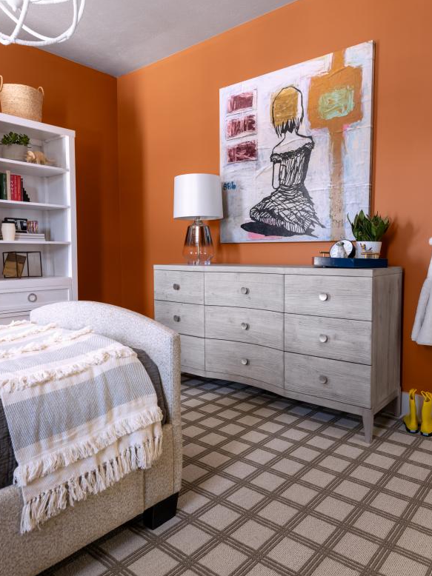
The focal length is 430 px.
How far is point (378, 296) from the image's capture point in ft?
7.30

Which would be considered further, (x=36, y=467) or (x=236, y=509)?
(x=236, y=509)

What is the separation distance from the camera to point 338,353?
7.53 ft

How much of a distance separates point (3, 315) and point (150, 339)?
1.92 m

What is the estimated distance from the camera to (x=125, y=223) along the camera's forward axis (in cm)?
420

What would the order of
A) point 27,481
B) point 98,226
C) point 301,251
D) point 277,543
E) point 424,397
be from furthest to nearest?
point 98,226
point 301,251
point 424,397
point 277,543
point 27,481

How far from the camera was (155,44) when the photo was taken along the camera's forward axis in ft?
11.5

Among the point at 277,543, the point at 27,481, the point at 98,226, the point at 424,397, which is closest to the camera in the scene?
the point at 27,481

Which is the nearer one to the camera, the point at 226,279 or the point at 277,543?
the point at 277,543

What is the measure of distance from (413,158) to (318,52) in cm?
99

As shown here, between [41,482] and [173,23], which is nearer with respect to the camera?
[41,482]

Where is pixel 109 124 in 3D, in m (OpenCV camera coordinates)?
(-1.02, -1.56, 4.12)

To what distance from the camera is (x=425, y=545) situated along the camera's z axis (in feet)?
4.73

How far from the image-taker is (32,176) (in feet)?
11.5

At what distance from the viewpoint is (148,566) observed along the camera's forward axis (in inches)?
53.2

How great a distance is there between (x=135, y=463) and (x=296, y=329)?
1341mm

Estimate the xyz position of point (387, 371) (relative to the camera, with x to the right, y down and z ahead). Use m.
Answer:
(0.96, 0.47, 2.39)

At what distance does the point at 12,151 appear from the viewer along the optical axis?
10.3 feet

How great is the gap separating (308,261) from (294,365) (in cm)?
80

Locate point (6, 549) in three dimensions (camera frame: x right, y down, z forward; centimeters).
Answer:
(-54, 68, 111)

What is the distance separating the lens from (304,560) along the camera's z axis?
1376mm

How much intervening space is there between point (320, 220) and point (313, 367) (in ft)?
3.32

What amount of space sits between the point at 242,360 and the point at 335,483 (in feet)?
3.43
